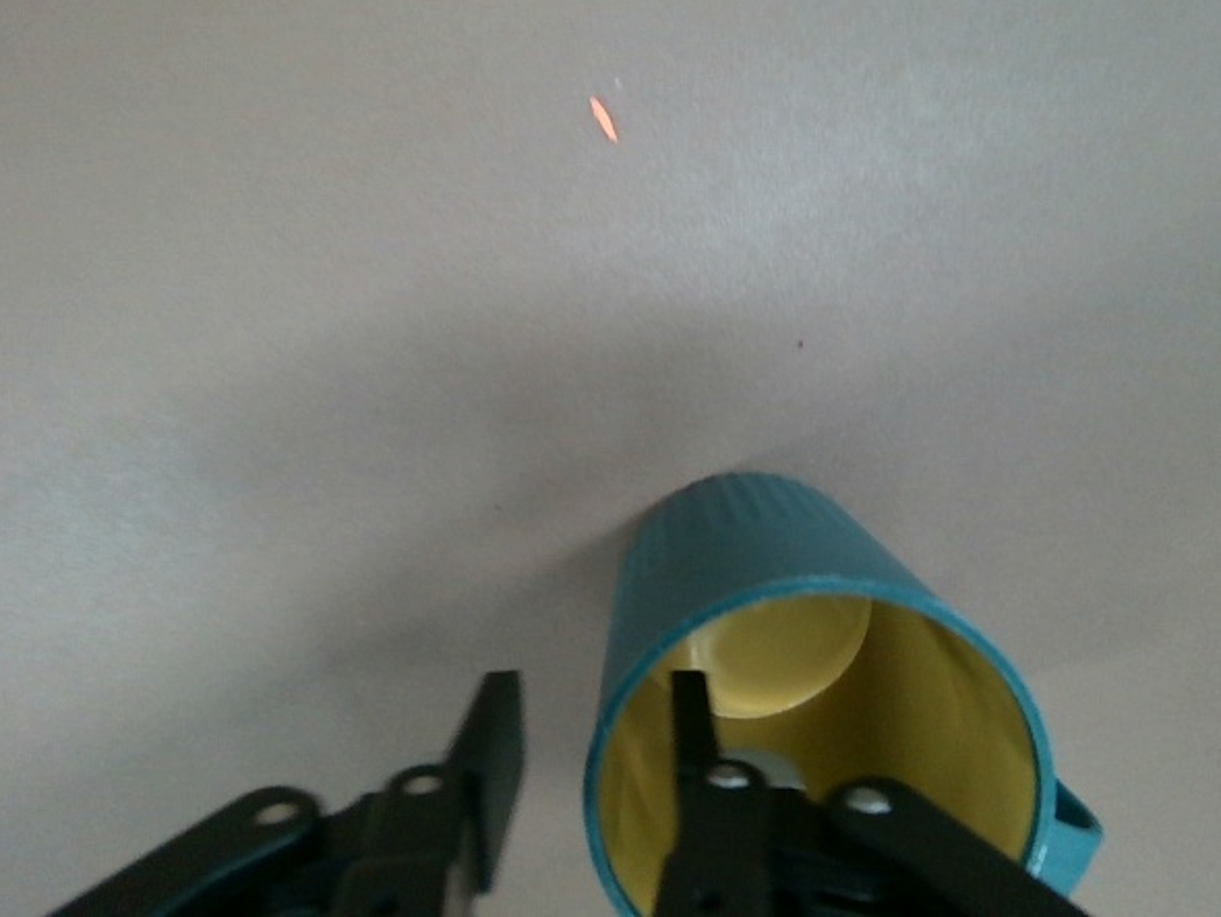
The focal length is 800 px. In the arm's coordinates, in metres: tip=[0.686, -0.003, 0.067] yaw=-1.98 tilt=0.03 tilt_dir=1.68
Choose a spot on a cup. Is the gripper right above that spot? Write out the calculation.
Cup: at (777, 555)
Spot straight below the gripper: (594, 715)
Error right in the image ≈ 0.036 m
Error up in the image ≈ 0.036 m
Image right, in the arm's axes = (cos(yaw), sin(yaw)) = (cos(-1.98), sin(-1.98)) = (-0.398, -0.917)
Image up, in the arm's axes = (-sin(yaw), cos(yaw)) = (0.917, -0.398)
Move = error right * image right + error up * image up = 0.036 * (-0.398, -0.917) + 0.036 * (0.917, -0.398) = (0.019, -0.047) m
New position = tip + move = (0.686, -0.003) + (0.019, -0.047) = (0.705, -0.050) m
Distance to move = sqrt(0.019^2 + (-0.047)^2) = 0.051 m
Lined up (within 0.02 m)? 0.051 >= 0.02, so no
